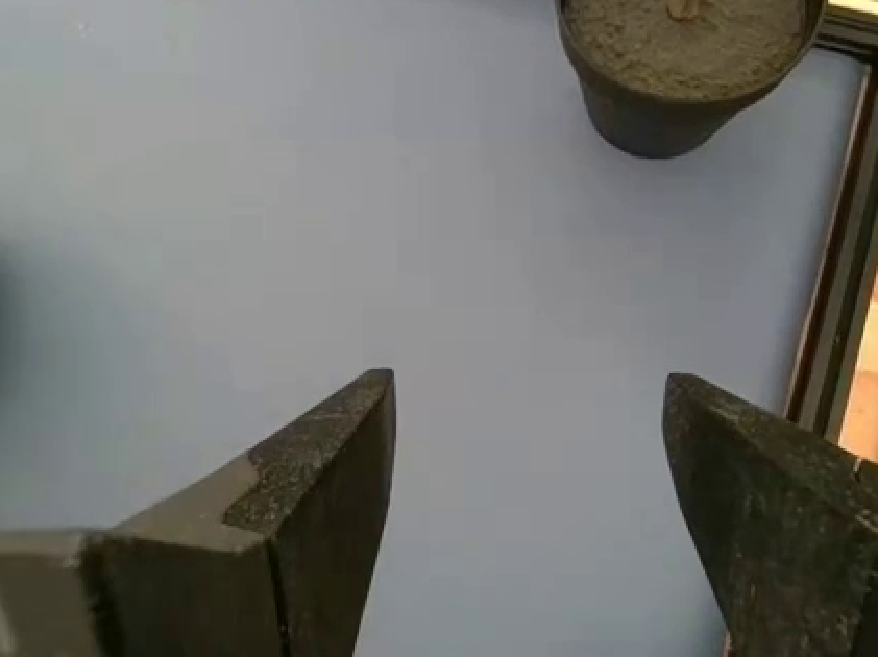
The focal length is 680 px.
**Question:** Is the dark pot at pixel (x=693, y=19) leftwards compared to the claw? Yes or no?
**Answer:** no

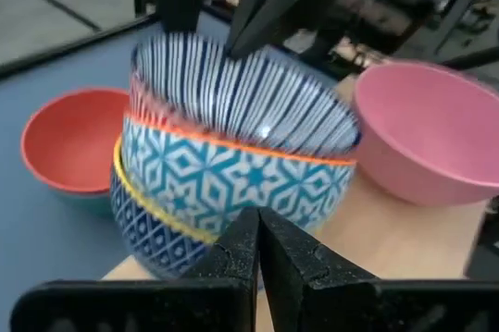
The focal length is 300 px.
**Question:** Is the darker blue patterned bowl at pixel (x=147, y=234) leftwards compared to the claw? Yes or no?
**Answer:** yes

